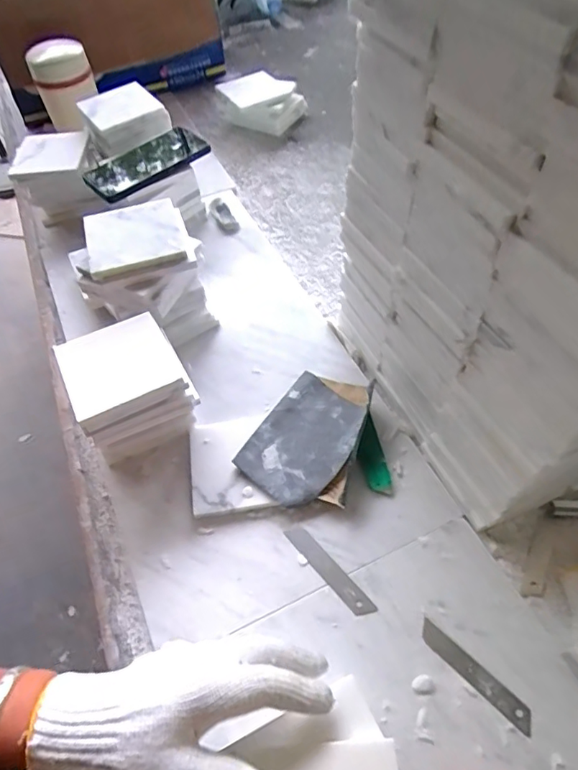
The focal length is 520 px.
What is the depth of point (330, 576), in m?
0.467
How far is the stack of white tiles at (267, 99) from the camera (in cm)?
91.9
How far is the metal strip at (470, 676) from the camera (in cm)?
41.4
